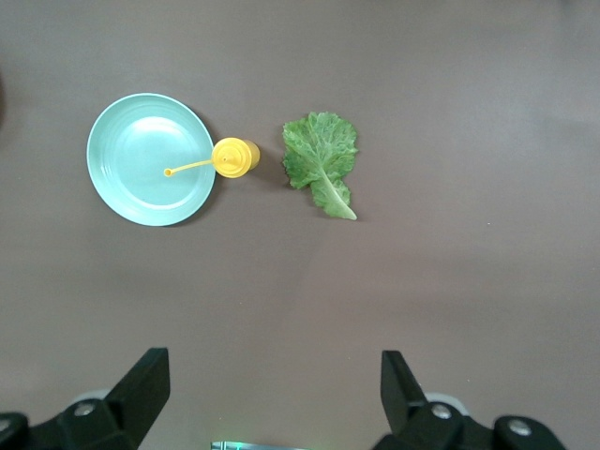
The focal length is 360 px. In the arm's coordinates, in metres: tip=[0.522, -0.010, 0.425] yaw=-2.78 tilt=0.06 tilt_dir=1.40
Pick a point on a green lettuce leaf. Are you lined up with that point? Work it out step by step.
Green lettuce leaf: at (320, 157)
Where the gripper would land: (300, 219)
Error right in the image: about 0.031 m
Error up in the image: about 0.098 m
Image right, in the arm's axes = (cos(yaw), sin(yaw)) = (cos(-2.78), sin(-2.78)) = (-0.935, -0.354)
Image up, in the arm's axes = (-sin(yaw), cos(yaw)) = (0.354, -0.935)
Move = error right * image right + error up * image up = 0.031 * (-0.935, -0.354) + 0.098 * (0.354, -0.935) = (0.006, -0.103) m
Goal = tip + move = (0.522, -0.010) + (0.006, -0.103) = (0.528, -0.113) m
Length of the move = sqrt(0.006^2 + (-0.103)^2) = 0.103 m
Lined up (within 0.02 m)? 0.103 >= 0.02, so no
